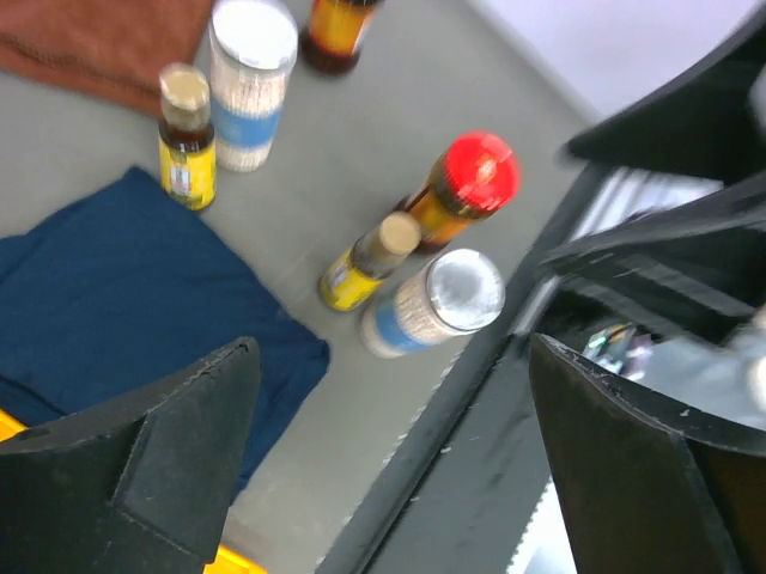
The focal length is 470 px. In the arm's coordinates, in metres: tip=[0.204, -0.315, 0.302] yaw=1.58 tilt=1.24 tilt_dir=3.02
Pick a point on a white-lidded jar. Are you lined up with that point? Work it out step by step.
White-lidded jar: pixel (254, 32)
Going straight down, the gripper lands at: (284, 409)
Error right in the image ≈ -0.056 m
Error up in the image ≈ 0.239 m
Image right, in the arm's axes = (cos(yaw), sin(yaw)) = (cos(1.58), sin(1.58)) = (-0.009, 1.000)
Image up, in the arm's axes = (-sin(yaw), cos(yaw)) = (-1.000, -0.009)
Move = error right × image right + error up × image up = -0.056 × (-0.009, 1.000) + 0.239 × (-1.000, -0.009) = (-0.238, -0.058) m
Goal = tip + move = (0.204, -0.315) + (-0.238, -0.058) = (-0.034, -0.373) m
Distance to move = √((-0.238)² + (-0.058)²) = 0.245 m
Lined up (within 0.02 m)? 0.245 ≥ 0.02, so no
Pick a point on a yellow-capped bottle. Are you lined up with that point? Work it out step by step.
Yellow-capped bottle: pixel (368, 263)
Going straight down, the gripper lands at: (284, 409)
Error right in the image ≈ 0.042 m
Error up in the image ≈ 0.098 m
Image right, in the arm's axes = (cos(yaw), sin(yaw)) = (cos(1.58), sin(1.58)) = (-0.009, 1.000)
Image up, in the arm's axes = (-sin(yaw), cos(yaw)) = (-1.000, -0.009)
Move = error right × image right + error up × image up = 0.042 × (-0.009, 1.000) + 0.098 × (-1.000, -0.009) = (-0.098, 0.041) m
Goal = tip + move = (0.204, -0.315) + (-0.098, 0.041) = (0.106, -0.274) m
Distance to move = √((-0.098)² + 0.041²) = 0.106 m
Lined up (within 0.02 m)? 0.106 ≥ 0.02, so no
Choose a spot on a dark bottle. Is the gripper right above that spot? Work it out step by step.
Dark bottle: pixel (333, 32)
Going straight down, the gripper lands at: (284, 409)
Error right in the image ≈ 0.013 m
Error up in the image ≈ 0.349 m
Image right, in the arm's axes = (cos(yaw), sin(yaw)) = (cos(1.58), sin(1.58)) = (-0.009, 1.000)
Image up, in the arm's axes = (-sin(yaw), cos(yaw)) = (-1.000, -0.009)
Move = error right × image right + error up × image up = 0.013 × (-0.009, 1.000) + 0.349 × (-1.000, -0.009) = (-0.349, 0.010) m
Goal = tip + move = (0.204, -0.315) + (-0.349, 0.010) = (-0.145, -0.305) m
Distance to move = √((-0.349)² + 0.010²) = 0.349 m
Lined up (within 0.02 m)? 0.349 ≥ 0.02, so no
